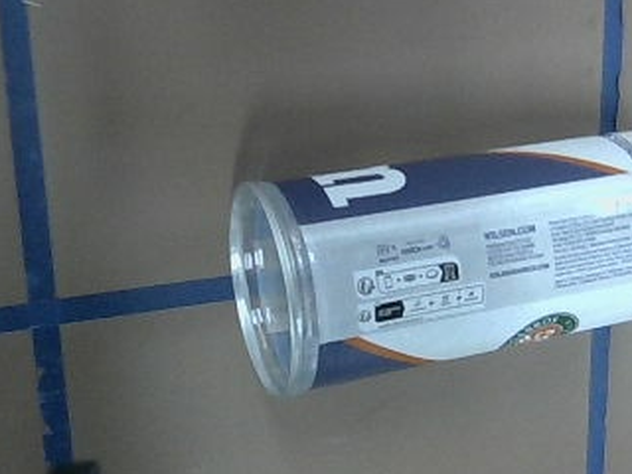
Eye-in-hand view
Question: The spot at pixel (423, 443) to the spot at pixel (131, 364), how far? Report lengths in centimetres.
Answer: 13.4 cm

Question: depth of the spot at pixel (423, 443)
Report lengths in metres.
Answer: 0.399 m

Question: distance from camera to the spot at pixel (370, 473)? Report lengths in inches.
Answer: 15.5 in

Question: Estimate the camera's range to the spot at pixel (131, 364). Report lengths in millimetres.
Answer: 348 mm

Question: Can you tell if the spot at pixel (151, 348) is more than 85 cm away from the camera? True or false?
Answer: false

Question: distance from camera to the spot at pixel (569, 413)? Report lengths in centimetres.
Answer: 42.2 cm

